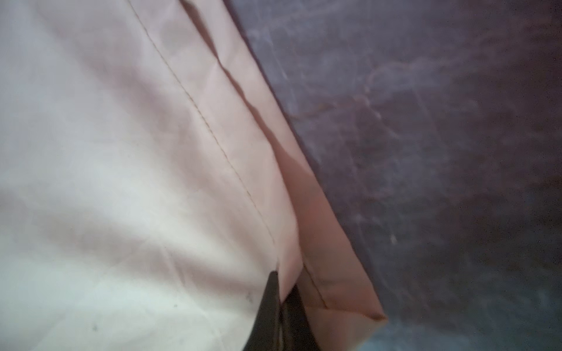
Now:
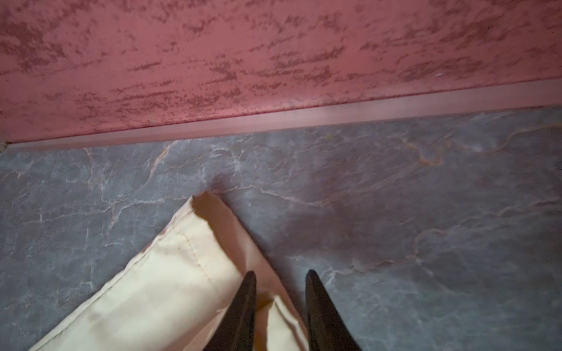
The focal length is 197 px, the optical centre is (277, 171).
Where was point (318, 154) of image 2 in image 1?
out of view
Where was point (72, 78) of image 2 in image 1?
out of view
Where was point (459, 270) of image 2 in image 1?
[413, 110]
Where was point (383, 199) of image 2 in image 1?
[340, 25]
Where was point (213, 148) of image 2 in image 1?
out of view
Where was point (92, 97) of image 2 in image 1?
out of view
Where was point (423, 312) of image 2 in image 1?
[361, 159]
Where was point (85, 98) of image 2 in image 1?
out of view
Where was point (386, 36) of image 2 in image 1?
out of view
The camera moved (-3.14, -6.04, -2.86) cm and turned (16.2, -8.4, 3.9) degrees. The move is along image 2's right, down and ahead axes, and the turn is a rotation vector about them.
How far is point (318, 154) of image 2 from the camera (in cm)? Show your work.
In image 1: out of view, so can't triangulate
Depth ~ 16.4 cm
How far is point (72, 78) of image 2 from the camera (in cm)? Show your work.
In image 1: out of view, so can't triangulate
Depth ~ 18.5 cm
